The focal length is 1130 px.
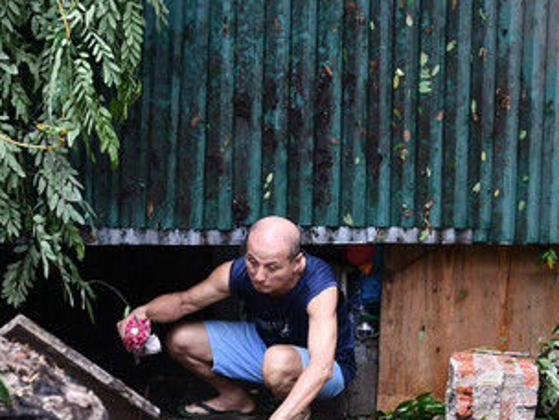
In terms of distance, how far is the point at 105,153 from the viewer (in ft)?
19.1

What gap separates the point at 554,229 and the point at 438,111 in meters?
0.97

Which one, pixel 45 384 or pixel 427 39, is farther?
pixel 427 39

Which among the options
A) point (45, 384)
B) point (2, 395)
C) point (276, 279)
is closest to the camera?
point (2, 395)

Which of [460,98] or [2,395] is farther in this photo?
[460,98]

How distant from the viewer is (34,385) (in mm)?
2498

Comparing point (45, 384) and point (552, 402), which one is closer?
point (45, 384)

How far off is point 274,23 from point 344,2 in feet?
1.33

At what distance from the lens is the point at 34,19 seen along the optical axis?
5300 mm

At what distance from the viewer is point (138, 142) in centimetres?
588

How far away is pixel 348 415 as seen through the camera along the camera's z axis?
22.1 feet

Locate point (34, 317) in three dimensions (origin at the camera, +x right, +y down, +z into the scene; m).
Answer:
(-1.62, 0.71, 7.37)

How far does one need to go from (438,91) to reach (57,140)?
2176 millimetres

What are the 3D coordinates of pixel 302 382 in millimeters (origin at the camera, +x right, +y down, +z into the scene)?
(111, 829, 5458)

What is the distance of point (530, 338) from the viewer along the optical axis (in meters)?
6.71

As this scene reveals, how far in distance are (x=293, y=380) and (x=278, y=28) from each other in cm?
188

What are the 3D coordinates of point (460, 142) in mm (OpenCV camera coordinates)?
(1000, -370, 6391)

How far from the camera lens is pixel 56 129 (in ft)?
17.3

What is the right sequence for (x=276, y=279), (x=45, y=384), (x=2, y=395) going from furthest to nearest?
(x=276, y=279) → (x=45, y=384) → (x=2, y=395)

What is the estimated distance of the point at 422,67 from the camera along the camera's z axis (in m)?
6.29

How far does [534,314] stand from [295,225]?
165 cm

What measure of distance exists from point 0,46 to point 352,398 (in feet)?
9.71

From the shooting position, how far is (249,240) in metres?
5.83
